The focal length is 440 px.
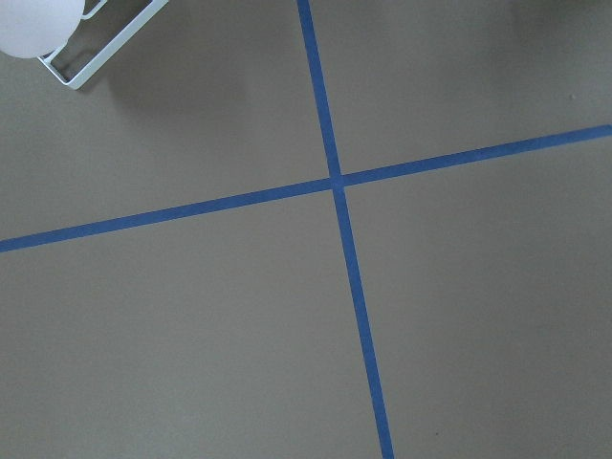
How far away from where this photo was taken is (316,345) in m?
0.377

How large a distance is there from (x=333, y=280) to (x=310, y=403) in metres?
0.107

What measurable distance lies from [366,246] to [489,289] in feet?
0.355

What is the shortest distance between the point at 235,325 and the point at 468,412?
0.210 meters

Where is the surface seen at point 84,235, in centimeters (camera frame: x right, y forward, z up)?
(-18.9, 37.8, -0.3)

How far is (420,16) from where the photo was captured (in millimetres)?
364

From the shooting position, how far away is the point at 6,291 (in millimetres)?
382

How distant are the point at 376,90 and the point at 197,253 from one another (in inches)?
7.96

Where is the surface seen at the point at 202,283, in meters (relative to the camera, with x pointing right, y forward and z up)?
(-0.088, 0.377, -0.044)

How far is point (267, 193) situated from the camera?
373mm

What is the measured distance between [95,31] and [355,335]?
333 mm

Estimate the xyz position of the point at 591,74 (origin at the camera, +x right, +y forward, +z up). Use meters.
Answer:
(0.233, 0.362, 0.129)

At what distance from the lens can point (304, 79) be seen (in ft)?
1.209

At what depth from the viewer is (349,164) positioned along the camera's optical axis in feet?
1.215

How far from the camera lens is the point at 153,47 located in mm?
370

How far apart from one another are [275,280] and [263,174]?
0.295 feet

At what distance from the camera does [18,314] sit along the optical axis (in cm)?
38.2

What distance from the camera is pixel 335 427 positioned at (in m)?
0.379
